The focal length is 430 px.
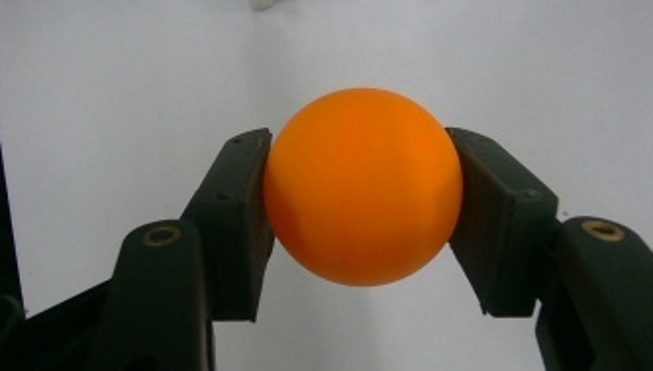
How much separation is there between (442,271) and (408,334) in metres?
0.036

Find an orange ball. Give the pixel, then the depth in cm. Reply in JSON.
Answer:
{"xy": [361, 199], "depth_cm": 8.4}

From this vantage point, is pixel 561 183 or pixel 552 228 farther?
pixel 561 183

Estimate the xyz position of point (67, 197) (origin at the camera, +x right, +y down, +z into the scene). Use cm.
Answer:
(-14.4, 0.6, 23.5)

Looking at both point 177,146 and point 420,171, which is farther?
point 177,146

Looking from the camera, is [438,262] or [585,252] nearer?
[585,252]

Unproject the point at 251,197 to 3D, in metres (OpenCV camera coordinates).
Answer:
(-0.014, 0.002, 0.083)

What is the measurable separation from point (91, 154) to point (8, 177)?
0.165ft

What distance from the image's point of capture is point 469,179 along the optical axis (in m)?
0.093

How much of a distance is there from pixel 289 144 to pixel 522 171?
0.048 metres

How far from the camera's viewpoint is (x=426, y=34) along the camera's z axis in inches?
8.89

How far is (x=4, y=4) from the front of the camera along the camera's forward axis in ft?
0.809

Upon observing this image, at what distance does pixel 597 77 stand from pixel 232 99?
192 mm

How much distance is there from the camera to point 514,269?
8.1cm

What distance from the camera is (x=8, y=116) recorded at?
241 mm

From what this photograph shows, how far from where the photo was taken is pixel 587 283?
0.207 ft

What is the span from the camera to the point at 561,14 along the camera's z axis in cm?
22.1

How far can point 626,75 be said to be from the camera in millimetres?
216
